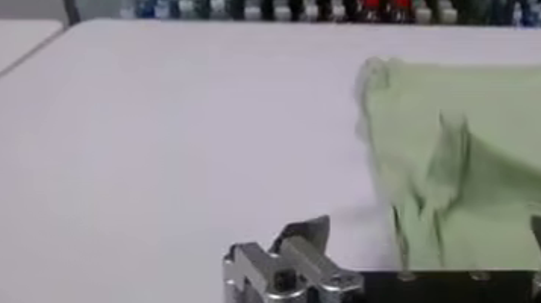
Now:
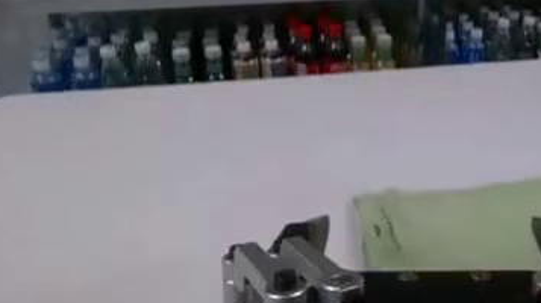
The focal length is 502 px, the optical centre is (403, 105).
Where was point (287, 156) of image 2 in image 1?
[348, 92]
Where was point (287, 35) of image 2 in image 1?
[354, 2]
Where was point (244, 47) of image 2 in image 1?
[312, 11]
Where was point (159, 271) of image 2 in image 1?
[223, 175]
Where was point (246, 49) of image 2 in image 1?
[313, 12]
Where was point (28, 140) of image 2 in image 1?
[114, 56]
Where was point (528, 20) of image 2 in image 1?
out of view
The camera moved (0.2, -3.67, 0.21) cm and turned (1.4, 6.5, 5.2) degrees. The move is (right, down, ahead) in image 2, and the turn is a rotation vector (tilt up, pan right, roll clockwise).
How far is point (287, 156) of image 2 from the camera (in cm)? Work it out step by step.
In image 1: (348, 92)
Lens distortion: small
With the camera's turn undone = (348, 92) rotated by (-1.4, -6.5, -5.2) degrees = (289, 112)
Disparity in y = 112 - 156 = -44 px
Pixels from centre = 112 - 105 = 7 px
Depth = (focal length * move down - pixels from centre * move ahead) / disparity = (502 * (-3.67) - 7 * 0.21) / (-44) = (-1842.34 - 1.47) / (-44) = -1843.81 / (-44) = 41.9 cm
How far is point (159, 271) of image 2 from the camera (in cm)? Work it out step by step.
In image 1: (223, 175)
Lens distortion: small
With the camera's turn undone = (223, 175) rotated by (-1.4, -6.5, -5.2) degrees = (163, 211)
Disparity in y = 211 - 271 = -60 px
Pixels from centre = 211 - 105 = 106 px
Depth = (focal length * move down - pixels from centre * move ahead) / disparity = (502 * (-3.67) - 106 * 0.21) / (-60) = (-1842.34 - 22.26) / (-60) = -1864.6 / (-60) = 31.1 cm
